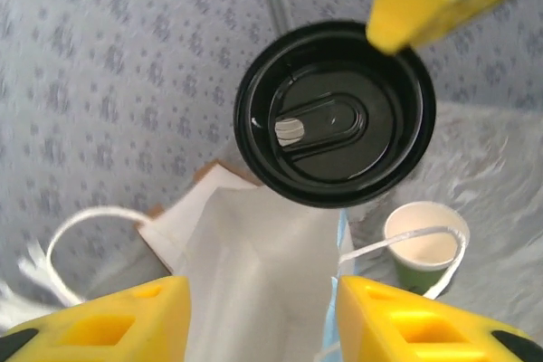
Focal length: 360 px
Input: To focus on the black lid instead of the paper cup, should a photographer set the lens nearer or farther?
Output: Nearer.
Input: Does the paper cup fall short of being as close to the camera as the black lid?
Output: Yes.
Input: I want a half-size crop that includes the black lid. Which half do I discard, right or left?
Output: Left.
